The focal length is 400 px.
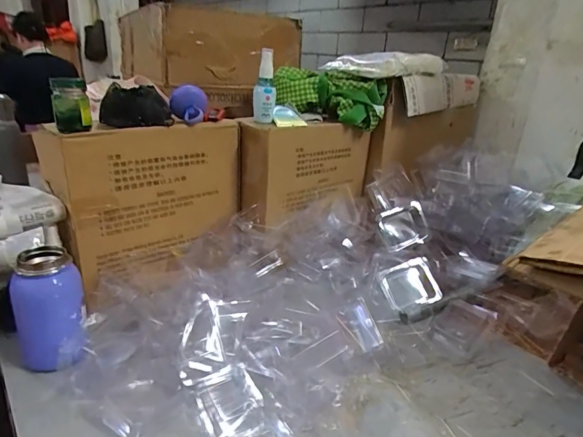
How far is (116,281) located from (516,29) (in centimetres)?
99.8

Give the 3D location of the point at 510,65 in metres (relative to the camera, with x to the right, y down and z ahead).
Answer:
(0.516, -0.361, 0.948)

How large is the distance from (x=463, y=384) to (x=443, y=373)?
0.089ft

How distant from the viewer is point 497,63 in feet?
3.170

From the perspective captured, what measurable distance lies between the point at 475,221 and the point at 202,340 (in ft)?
2.066

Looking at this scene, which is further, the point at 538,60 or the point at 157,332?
the point at 538,60

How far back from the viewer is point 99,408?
44.6 centimetres

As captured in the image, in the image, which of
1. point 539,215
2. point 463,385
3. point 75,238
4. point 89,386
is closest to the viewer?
point 89,386

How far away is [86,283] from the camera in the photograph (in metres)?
0.594

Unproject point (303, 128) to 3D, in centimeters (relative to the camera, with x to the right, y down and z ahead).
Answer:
(2.1, -15.8, 70.6)

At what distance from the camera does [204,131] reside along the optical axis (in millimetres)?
653

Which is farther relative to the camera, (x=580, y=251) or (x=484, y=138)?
(x=484, y=138)

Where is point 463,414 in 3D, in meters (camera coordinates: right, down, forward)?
(0.205, 0.234, 0.481)

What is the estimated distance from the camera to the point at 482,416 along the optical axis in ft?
1.571

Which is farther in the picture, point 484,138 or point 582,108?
point 484,138

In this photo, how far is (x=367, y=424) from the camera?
45.1 centimetres

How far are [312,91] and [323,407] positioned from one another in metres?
0.579

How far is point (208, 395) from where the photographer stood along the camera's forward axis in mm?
464

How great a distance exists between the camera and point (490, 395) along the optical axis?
51.4 cm

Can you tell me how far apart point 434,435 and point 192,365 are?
11.46 inches

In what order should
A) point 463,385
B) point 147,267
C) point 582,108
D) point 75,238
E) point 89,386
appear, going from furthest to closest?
point 582,108
point 147,267
point 75,238
point 463,385
point 89,386

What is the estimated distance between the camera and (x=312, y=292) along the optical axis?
64.6cm

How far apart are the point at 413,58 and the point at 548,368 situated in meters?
0.572
